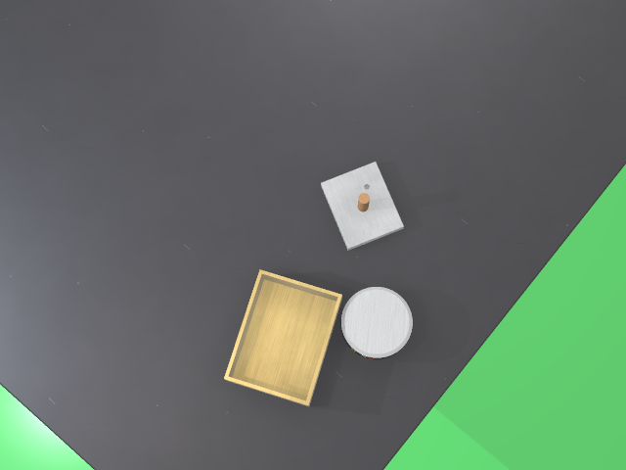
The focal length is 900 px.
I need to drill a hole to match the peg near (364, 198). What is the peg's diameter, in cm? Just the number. 1.4
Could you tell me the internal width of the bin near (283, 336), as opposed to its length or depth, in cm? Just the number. 9.5
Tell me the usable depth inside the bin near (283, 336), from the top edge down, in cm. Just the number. 3.8
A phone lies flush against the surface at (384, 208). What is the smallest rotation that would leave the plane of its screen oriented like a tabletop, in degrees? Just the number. 0
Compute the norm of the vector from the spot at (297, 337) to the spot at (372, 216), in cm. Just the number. 17.5
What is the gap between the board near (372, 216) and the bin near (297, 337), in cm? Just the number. 6.1
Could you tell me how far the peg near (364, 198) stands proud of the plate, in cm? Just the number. 4.0
